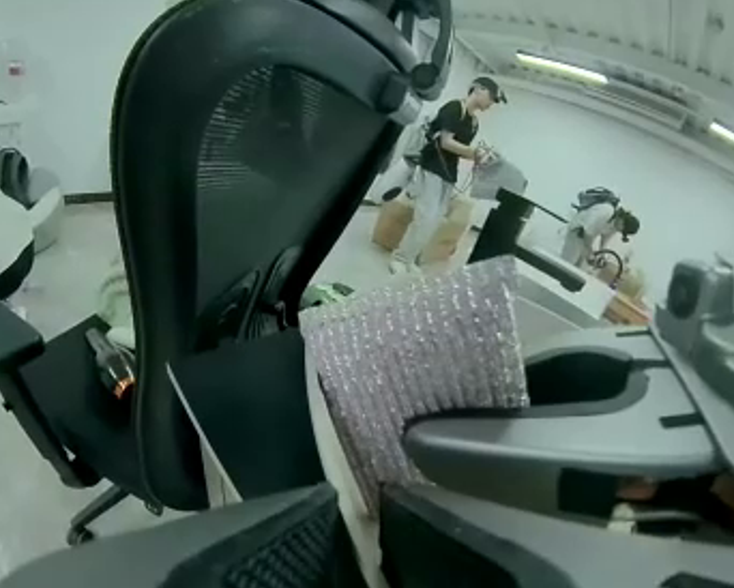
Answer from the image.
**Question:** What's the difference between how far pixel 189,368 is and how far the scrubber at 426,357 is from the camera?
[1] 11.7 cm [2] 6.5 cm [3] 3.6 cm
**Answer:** 1

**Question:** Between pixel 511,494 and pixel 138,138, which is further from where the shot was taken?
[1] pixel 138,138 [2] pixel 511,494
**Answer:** 1

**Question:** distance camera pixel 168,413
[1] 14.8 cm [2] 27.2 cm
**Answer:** 2

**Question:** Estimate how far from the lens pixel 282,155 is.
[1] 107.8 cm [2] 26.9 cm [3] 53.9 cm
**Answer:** 2

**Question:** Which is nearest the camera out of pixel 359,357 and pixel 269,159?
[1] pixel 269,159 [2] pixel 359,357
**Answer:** 2

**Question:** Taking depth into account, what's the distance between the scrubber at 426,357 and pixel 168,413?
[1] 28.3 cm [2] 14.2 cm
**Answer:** 1

